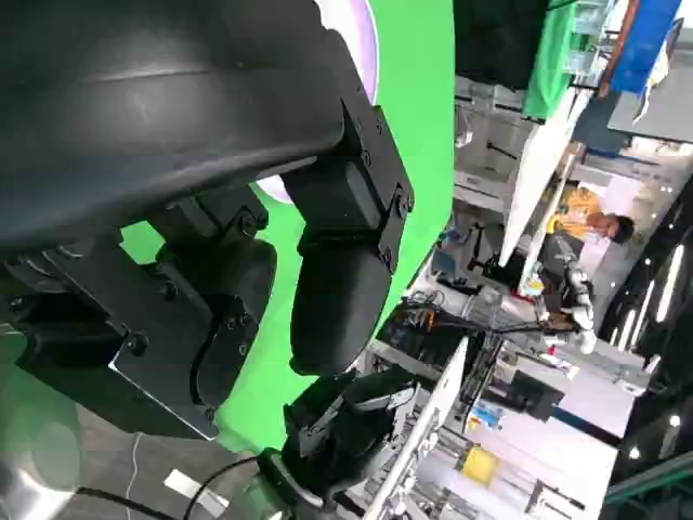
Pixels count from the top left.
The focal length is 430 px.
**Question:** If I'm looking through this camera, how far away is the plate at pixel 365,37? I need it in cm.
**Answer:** 40.1 centimeters.

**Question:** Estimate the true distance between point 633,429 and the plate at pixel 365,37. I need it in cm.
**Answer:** 387.6 centimeters.

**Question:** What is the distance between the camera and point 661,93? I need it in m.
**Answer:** 1.267 meters.

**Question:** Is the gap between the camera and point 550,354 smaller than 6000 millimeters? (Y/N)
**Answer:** Y.

